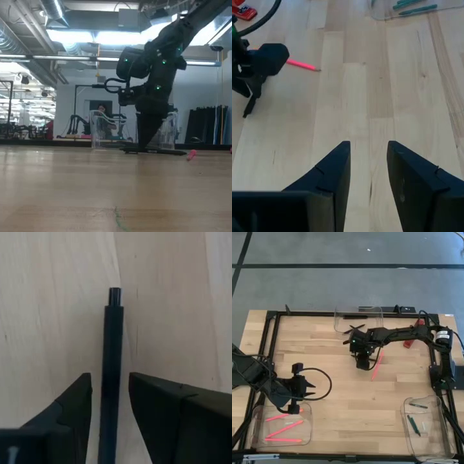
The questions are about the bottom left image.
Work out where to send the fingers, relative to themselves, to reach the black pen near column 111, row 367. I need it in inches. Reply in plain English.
The fingertips need to go 0.0 inches to the right, 0.2 inches up and 0.5 inches forward.

